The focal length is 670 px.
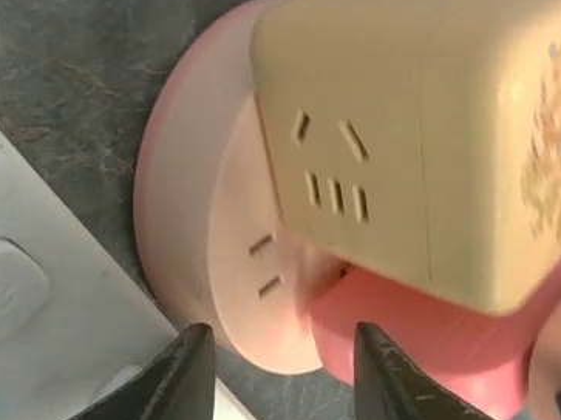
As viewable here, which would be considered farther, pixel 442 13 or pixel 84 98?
pixel 84 98

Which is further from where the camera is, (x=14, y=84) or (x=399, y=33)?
(x=14, y=84)

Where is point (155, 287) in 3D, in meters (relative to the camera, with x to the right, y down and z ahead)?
(-0.031, 0.019, 0.164)

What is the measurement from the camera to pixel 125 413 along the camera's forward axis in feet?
0.30

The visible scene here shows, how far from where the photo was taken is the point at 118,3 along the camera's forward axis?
0.15 m

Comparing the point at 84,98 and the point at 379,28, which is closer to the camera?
the point at 379,28

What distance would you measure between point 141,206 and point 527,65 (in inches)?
3.63

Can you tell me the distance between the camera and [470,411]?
0.305 ft

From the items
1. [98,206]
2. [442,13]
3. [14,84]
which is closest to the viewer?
[442,13]

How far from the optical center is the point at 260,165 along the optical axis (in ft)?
0.48

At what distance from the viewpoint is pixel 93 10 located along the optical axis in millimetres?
142

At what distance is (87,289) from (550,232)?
8.7 centimetres

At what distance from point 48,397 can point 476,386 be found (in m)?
0.09

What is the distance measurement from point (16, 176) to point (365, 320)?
0.279 ft

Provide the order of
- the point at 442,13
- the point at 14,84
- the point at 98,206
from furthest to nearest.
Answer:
1. the point at 98,206
2. the point at 14,84
3. the point at 442,13

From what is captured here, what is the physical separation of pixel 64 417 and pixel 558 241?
0.10m

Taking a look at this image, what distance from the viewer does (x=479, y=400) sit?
5.36 inches

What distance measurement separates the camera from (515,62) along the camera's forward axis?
10.0 centimetres

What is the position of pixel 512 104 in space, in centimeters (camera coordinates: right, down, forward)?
(3.5, -1.6, 10.2)

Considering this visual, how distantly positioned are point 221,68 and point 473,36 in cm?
6.0

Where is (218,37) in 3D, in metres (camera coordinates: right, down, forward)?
(-0.014, -0.038, 0.152)

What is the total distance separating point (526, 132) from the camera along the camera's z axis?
0.11m

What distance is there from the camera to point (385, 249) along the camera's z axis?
13.3 cm
